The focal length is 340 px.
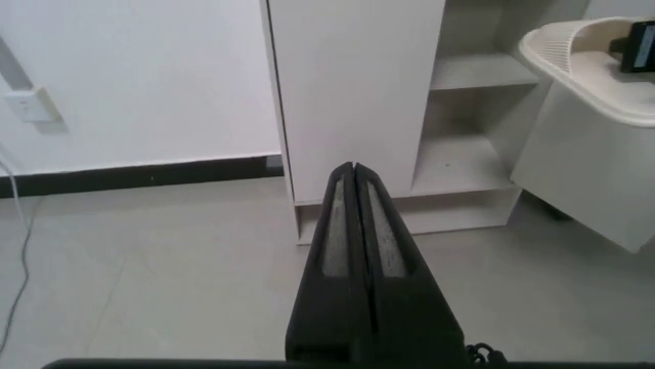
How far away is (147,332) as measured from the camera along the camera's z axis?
24.73 inches

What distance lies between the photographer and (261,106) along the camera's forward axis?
2.596 feet

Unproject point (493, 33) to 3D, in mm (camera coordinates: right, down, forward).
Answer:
(371, -337, 703)

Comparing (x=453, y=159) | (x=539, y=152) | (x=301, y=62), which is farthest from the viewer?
(x=453, y=159)

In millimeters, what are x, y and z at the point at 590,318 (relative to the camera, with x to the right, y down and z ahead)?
(520, 248, 627)

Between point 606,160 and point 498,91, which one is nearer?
point 606,160

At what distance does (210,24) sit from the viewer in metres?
0.669

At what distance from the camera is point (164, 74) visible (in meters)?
0.722

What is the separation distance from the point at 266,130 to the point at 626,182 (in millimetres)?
708

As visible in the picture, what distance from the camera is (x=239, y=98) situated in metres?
0.775

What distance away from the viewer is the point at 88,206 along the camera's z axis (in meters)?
0.845

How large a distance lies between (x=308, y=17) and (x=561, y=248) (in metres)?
0.733

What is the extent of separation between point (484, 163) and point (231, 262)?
59.7 centimetres

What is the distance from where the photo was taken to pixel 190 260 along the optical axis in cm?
73.5

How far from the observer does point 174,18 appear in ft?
2.154

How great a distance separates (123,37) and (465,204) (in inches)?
32.94

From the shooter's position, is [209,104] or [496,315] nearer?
[496,315]

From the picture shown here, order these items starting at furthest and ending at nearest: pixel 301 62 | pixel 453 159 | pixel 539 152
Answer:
pixel 453 159, pixel 539 152, pixel 301 62

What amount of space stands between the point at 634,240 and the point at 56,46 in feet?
3.627

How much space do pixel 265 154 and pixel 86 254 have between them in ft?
1.549

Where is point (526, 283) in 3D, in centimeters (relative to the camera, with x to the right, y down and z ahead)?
(42.8, 19.6, 68.2)

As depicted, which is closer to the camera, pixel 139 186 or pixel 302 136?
pixel 302 136

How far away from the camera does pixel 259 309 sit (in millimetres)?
657
